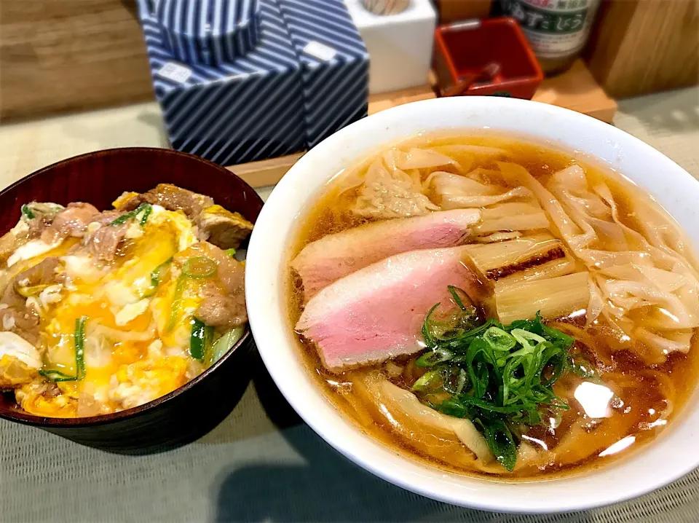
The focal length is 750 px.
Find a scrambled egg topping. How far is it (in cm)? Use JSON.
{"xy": [115, 325], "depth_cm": 32.6}
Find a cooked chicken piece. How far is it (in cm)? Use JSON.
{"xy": [167, 199], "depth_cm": 36.6}
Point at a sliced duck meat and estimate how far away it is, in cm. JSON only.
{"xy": [378, 245], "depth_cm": 32.8}
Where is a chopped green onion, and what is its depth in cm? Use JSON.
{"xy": [495, 375], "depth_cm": 28.3}
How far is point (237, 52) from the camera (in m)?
0.382
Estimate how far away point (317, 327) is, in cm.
30.3
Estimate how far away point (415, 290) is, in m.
0.307
